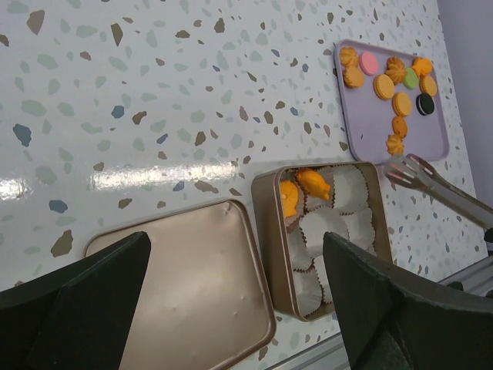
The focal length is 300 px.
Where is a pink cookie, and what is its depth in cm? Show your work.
Pixel: (368, 63)
Edges: (367, 52), (370, 75)
Size in the image = √((370 − 367)² + (75 − 52)²) = 23 px
Actual size ≈ 4.4 cm
Distance from the camera = focal length × actual size / size in the image = 300 × 4.4 / 23 = 57.4 cm
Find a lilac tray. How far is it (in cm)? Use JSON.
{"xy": [368, 115], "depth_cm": 53.1}
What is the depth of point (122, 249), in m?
0.115
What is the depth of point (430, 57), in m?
0.678
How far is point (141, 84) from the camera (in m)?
0.339
